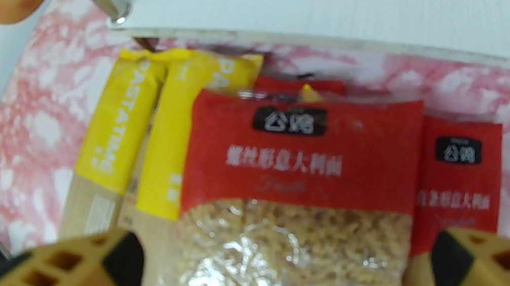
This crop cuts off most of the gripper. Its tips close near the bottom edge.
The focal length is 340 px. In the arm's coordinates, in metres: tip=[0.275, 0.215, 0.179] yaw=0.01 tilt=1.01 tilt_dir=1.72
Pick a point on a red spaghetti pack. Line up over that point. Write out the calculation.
Red spaghetti pack: at (300, 201)
Where the gripper would land: (332, 262)
Gap right in the image: about -0.018 m
Gap up in the image: about 0.039 m
Image right, in the arm's axes = (cos(yaw), sin(yaw)) = (cos(0.01), sin(0.01)) = (1.000, 0.010)
Image up, in the arm's axes = (-sin(yaw), cos(yaw)) = (-0.010, 1.000)
Move = gap right * image right + gap up * image up = -0.018 * (1.000, 0.010) + 0.039 * (-0.010, 1.000) = (-0.018, 0.039) m
Goal = tip + move = (0.275, 0.215) + (-0.018, 0.039) = (0.257, 0.254) m
Length of the move = sqrt((-0.018)^2 + 0.039^2) = 0.043 m
Lined up before moving (within 0.02 m)? 0.043 >= 0.02, so no
